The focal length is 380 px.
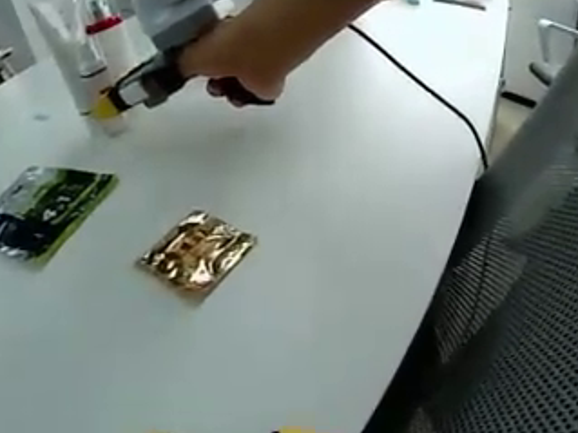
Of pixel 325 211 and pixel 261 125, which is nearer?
pixel 325 211

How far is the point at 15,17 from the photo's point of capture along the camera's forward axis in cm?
187.4

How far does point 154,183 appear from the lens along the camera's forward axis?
319 mm

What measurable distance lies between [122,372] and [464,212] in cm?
25.6

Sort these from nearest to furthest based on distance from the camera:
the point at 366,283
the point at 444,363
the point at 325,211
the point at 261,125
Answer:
the point at 444,363 < the point at 366,283 < the point at 325,211 < the point at 261,125

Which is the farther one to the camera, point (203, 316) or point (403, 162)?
point (403, 162)

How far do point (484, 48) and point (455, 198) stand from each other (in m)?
0.484

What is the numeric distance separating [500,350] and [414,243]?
0.095m

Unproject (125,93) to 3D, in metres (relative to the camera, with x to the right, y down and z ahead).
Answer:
(-0.148, -0.120, 0.325)

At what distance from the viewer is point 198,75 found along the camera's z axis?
12.44 inches

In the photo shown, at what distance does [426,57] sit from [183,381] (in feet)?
1.800

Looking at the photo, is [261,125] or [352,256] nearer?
[352,256]

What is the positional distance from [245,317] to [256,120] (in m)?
0.237

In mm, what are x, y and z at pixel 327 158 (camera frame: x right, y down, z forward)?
(33, -50, 326)

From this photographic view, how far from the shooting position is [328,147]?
13.30 inches

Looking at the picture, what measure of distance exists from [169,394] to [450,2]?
116.8cm

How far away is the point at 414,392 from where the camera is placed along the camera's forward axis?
18.6cm

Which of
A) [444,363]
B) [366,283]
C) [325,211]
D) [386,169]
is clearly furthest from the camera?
[386,169]

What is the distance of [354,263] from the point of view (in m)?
0.237

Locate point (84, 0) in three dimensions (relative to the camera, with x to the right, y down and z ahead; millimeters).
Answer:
(-217, -258, 343)

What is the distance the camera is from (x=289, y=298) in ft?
0.724

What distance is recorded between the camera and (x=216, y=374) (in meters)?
0.185

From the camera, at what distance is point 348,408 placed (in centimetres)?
16.8
